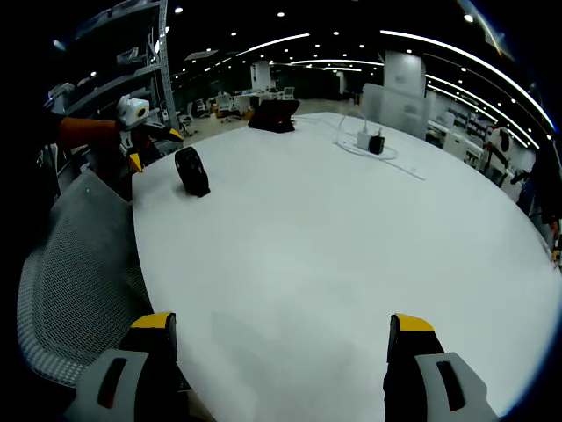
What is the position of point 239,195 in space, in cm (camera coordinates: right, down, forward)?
(-7.6, -4.7, 31.0)

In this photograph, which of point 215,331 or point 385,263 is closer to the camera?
point 215,331

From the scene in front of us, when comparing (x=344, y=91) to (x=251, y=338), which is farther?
(x=344, y=91)

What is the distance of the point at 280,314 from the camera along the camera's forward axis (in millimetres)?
167

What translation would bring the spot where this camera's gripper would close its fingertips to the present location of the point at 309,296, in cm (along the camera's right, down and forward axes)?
(2.3, 1.4, 5.3)

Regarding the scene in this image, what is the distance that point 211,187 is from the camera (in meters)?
0.336

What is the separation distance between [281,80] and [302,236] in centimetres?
562.7

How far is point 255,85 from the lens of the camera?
413.0 cm

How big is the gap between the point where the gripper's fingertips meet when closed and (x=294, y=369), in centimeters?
6.7

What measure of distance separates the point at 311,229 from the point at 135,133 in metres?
0.444

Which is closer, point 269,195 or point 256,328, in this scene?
point 256,328

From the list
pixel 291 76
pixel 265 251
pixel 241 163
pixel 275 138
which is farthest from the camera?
pixel 291 76

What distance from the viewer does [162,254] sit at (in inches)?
8.81

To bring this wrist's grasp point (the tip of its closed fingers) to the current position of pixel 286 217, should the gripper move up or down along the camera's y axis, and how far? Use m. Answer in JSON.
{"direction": "up", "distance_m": 0.069}

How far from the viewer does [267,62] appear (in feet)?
12.308

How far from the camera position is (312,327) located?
0.155m

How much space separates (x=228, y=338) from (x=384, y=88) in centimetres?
131.5

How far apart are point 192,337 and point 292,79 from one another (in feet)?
19.051

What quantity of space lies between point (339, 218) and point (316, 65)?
5827mm

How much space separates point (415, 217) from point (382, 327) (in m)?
0.196

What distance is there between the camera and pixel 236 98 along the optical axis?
3494 millimetres

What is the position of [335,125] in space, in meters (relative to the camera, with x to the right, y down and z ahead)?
(0.198, -0.369, 0.616)

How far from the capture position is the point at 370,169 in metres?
0.362

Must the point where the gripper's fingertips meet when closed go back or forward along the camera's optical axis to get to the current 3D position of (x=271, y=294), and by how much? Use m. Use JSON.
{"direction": "forward", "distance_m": 0.058}

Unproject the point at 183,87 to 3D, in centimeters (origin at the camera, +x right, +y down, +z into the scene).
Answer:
(-272.7, -371.2, 354.1)

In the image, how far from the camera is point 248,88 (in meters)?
4.252

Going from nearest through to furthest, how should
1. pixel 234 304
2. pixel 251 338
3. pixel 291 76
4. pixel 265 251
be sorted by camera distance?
pixel 251 338, pixel 234 304, pixel 265 251, pixel 291 76
